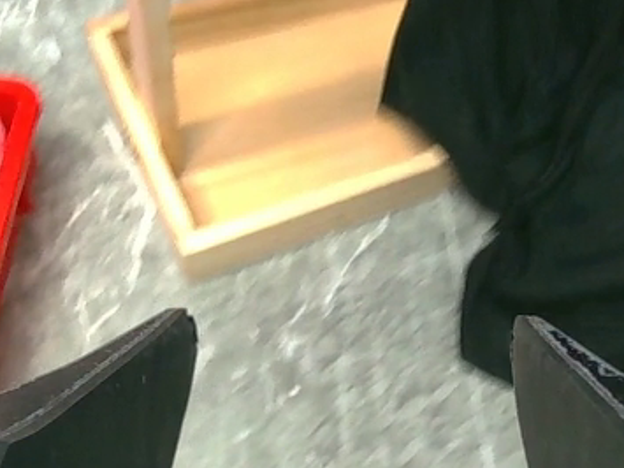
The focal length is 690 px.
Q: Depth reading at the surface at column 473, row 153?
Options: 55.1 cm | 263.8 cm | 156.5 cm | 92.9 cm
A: 55.1 cm
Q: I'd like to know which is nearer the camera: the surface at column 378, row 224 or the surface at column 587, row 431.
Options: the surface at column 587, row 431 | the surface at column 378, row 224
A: the surface at column 587, row 431
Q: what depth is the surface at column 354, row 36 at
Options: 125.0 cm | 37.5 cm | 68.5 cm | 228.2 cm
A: 68.5 cm
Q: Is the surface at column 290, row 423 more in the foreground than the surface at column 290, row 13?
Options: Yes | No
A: Yes
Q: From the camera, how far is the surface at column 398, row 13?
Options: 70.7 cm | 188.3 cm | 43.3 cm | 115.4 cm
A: 70.7 cm
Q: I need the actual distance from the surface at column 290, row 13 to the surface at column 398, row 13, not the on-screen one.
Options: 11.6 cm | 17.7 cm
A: 11.6 cm
